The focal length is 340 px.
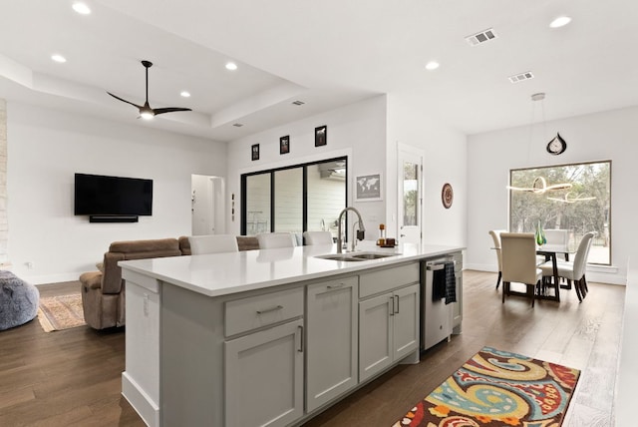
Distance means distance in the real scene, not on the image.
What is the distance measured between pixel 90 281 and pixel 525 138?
7636mm

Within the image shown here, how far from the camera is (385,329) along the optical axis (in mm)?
2348

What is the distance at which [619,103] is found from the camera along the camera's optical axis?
554 centimetres

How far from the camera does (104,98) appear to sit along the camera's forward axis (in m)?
5.73

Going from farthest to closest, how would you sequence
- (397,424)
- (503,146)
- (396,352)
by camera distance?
(503,146) > (396,352) > (397,424)

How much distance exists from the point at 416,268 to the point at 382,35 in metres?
2.40

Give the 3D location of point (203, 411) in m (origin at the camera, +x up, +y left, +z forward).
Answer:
(-0.88, 0.51, 1.50)

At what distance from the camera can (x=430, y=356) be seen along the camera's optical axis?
2873mm

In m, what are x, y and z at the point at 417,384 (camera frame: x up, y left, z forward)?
(-1.21, -0.69, 2.39)

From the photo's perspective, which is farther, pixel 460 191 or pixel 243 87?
pixel 460 191

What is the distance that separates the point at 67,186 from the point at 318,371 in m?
6.38

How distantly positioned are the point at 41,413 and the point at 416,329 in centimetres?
254

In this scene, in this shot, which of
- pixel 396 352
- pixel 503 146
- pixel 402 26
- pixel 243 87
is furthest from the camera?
pixel 503 146

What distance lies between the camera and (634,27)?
3334mm

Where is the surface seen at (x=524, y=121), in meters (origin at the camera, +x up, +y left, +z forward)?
(1.77, -3.96, 6.51)

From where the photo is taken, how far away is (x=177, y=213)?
24.7 ft

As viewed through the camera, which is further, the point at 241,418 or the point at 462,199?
the point at 462,199

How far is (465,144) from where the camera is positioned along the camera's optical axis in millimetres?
7574

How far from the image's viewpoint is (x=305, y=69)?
4285 millimetres

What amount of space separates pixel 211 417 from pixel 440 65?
4.30 m

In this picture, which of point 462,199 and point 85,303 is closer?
point 85,303

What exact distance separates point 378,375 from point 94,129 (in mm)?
6735

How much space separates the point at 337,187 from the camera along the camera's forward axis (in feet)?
19.8
